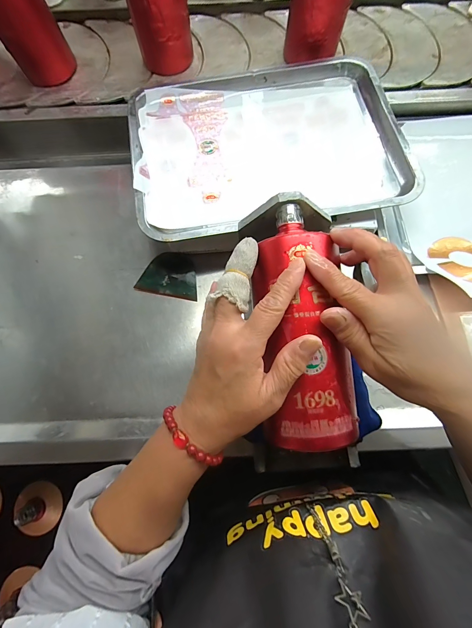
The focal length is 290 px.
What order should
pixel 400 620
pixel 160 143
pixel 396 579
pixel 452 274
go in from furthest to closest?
pixel 160 143, pixel 452 274, pixel 396 579, pixel 400 620

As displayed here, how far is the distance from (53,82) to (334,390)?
617 mm

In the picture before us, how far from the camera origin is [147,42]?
42.5cm

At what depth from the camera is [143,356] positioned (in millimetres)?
362

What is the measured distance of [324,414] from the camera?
223 mm

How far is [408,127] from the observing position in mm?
444

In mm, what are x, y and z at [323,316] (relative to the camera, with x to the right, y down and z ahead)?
(66, 2, 217)

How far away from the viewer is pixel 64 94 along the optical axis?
0.46 metres

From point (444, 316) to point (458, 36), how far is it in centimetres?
49.0

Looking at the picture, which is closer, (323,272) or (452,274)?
(323,272)

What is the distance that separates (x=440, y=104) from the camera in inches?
17.35

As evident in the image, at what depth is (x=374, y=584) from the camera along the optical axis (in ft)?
0.61

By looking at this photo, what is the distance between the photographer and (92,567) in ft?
0.71

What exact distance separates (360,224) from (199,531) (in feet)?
1.29

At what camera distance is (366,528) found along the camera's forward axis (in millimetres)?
219

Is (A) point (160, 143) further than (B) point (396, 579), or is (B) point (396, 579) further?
(A) point (160, 143)

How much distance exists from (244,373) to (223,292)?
6.4 cm

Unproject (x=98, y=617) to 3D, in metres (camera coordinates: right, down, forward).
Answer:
(-0.103, 0.227, 0.215)

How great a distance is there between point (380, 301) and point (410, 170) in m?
0.25

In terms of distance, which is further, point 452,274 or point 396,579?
point 452,274

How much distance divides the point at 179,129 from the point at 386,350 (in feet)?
1.28

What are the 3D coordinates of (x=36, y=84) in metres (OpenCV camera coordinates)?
(-0.316, -0.365, 0.459)

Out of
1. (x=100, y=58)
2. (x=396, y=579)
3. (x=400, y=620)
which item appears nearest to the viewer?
(x=400, y=620)
